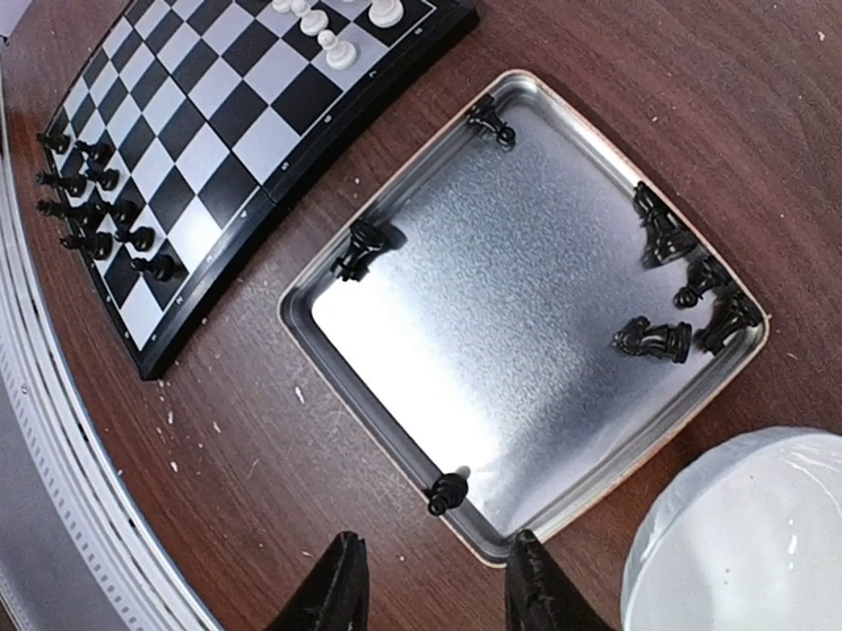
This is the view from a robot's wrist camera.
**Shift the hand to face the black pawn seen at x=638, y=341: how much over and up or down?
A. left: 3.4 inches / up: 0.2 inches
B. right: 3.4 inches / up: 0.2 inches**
B

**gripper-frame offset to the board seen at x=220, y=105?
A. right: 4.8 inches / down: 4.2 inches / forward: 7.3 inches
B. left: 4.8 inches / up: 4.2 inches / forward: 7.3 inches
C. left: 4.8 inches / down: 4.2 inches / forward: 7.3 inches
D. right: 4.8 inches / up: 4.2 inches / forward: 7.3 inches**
B

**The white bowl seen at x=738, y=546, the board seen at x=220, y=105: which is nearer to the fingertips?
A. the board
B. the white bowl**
B

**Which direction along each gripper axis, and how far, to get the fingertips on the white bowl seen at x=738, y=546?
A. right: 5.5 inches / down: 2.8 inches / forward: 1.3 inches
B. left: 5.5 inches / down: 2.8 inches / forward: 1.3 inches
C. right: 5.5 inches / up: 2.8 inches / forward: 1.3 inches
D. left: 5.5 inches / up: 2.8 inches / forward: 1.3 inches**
A

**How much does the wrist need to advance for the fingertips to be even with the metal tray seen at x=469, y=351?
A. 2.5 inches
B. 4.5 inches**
B

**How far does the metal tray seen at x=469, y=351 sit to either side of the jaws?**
right: 0.6 inches

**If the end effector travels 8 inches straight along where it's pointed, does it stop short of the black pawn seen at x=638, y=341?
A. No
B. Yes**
A

